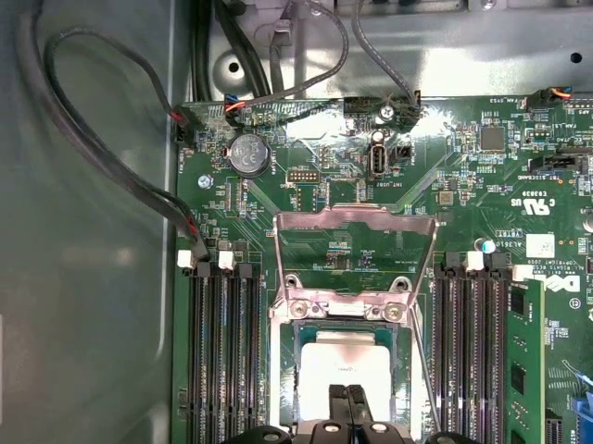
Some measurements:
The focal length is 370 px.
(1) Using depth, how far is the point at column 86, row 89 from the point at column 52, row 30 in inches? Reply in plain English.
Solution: My estimate is 0.9 in.
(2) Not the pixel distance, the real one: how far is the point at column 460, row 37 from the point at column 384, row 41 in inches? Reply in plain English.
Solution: Best guess: 1.6 in.
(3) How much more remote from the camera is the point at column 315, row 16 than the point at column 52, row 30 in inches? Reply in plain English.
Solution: Roughly 3.2 in farther from the camera.
